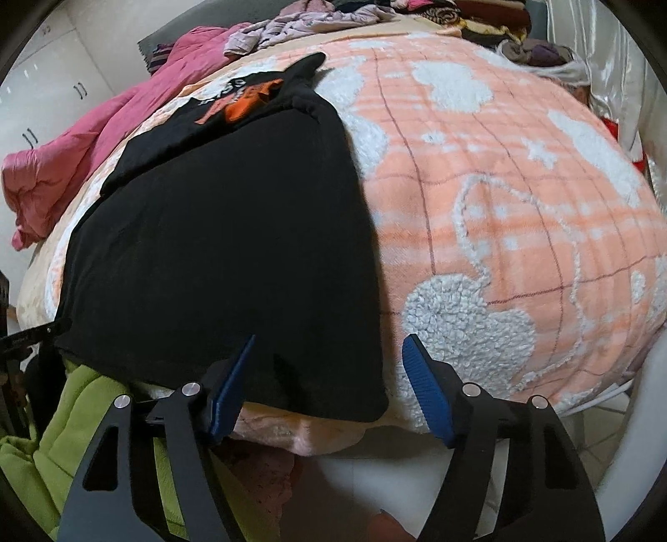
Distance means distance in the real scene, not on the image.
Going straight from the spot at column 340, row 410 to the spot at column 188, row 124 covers 39 cm.
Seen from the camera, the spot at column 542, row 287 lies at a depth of 10 cm.
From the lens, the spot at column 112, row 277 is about 17 cm away.
